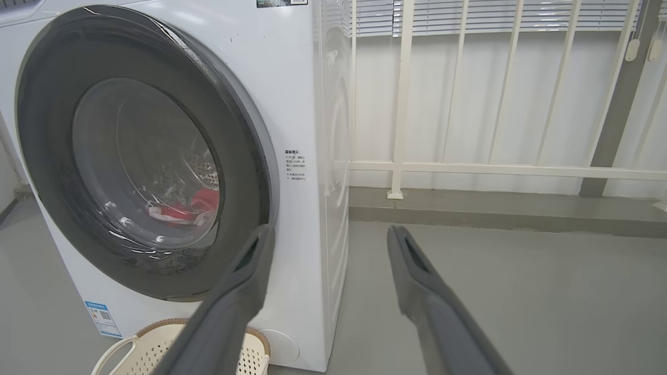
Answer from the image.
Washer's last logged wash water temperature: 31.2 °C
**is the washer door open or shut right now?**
The washer door is shut.

**Distance from the white railing @ (502, 169) to the spot at (376, 110) in meters? Number only.**
0.63

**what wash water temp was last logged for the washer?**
The last logged wash water temperature was 31.2 °C.

**Which has more distance from the camera: the spot at (281, 223) or the white railing @ (502, 169)?**
white railing @ (502, 169)

**Looking at this photo, what's the depth of the spot at (477, 15) in meters? Number only.**
1.21

**What's the z-distance of the spot at (536, 50) from the camera in meters? Number only.**
1.23

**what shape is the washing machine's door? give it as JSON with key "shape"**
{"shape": "round"}

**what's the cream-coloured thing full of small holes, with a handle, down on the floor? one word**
Basket

